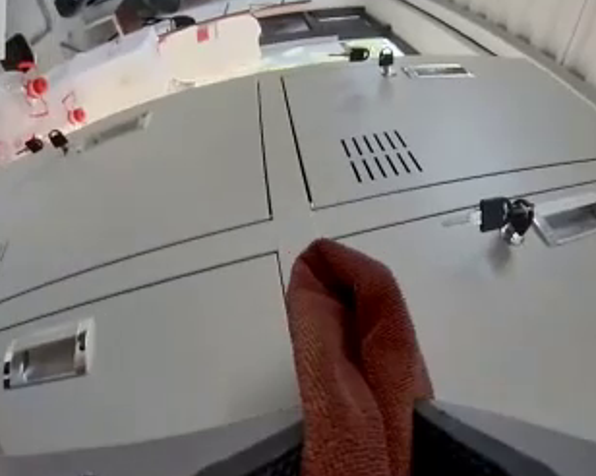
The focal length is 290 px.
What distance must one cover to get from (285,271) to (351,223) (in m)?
0.059

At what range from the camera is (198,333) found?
184 mm

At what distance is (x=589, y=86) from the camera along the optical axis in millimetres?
918

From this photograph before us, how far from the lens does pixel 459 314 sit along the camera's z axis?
0.155 metres

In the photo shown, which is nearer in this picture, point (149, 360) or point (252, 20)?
point (149, 360)

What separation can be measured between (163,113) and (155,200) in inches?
6.80

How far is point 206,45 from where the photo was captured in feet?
4.240

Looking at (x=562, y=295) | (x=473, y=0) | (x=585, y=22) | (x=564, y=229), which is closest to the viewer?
(x=562, y=295)

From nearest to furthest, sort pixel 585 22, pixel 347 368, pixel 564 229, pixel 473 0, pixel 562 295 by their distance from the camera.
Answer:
pixel 347 368
pixel 562 295
pixel 564 229
pixel 585 22
pixel 473 0

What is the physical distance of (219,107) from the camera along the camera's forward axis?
355 mm

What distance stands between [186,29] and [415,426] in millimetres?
1723

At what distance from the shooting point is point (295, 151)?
0.899ft

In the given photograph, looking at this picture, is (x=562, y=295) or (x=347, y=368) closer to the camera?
(x=347, y=368)

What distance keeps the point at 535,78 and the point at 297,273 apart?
496mm

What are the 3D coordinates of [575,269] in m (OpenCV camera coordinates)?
(0.200, 0.022, 0.150)

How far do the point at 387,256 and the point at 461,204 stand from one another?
80 millimetres

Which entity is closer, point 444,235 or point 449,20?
point 444,235

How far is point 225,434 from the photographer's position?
0.074m

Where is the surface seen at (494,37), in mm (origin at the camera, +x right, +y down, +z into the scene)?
(1098, -1270, 1319)

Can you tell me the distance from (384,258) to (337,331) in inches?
4.00

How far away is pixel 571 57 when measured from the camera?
0.984 meters

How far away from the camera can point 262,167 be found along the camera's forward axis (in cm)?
26.8

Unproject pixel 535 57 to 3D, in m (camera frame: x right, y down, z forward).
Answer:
(1.221, -1.055, 1.121)
